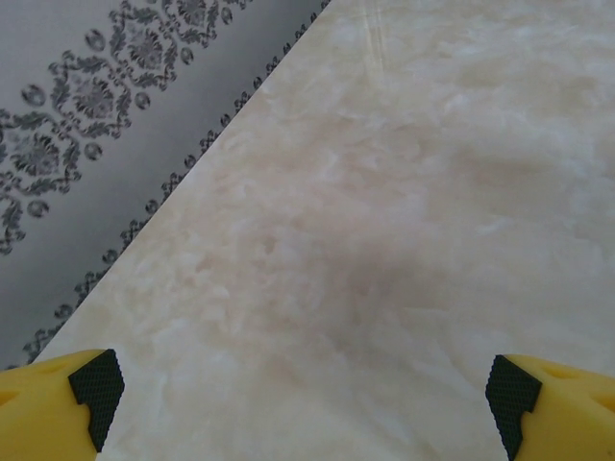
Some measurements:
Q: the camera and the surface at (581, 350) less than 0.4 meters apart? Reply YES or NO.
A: YES
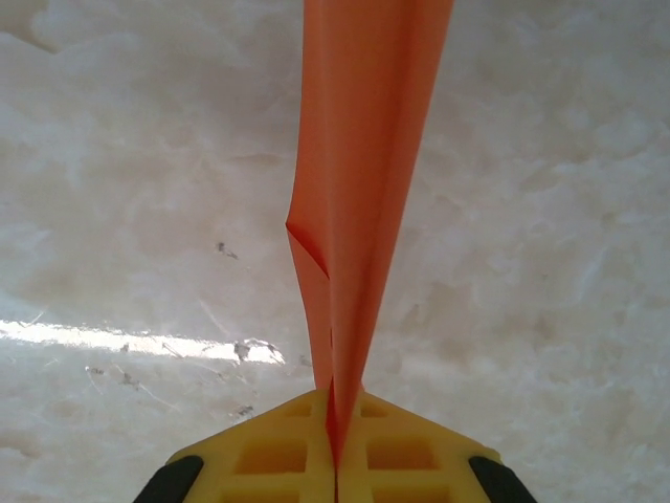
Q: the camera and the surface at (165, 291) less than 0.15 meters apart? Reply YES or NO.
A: NO
